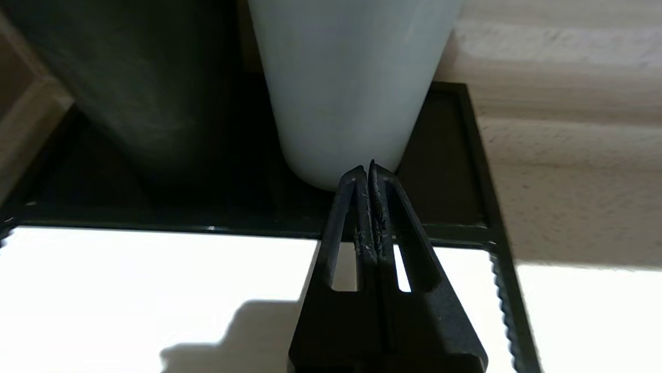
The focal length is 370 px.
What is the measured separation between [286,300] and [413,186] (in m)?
0.078

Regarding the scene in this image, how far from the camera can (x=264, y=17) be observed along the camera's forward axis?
109 millimetres

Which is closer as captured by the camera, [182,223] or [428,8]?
[428,8]

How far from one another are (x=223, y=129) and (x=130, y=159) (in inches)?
1.53

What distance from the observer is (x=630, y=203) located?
0.241m

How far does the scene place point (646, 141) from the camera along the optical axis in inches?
9.57

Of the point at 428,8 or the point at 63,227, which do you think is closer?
the point at 428,8

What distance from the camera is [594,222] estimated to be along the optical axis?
0.233m

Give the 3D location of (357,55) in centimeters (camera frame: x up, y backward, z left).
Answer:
(3.7, -10.4, -0.7)

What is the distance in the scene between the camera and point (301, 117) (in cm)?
13.2

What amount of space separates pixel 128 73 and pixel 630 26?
24.3 centimetres

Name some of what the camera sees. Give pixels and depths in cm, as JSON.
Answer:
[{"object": "cup", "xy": [348, 79], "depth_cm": 11.1}]

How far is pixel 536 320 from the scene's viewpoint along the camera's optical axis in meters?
0.199

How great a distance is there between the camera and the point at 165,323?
0.126 meters

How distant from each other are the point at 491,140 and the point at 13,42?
1.002ft

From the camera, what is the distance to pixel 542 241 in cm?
22.4

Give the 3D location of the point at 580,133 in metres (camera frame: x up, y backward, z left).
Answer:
(0.035, -0.243, -0.167)

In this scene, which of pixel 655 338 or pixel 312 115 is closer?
pixel 312 115
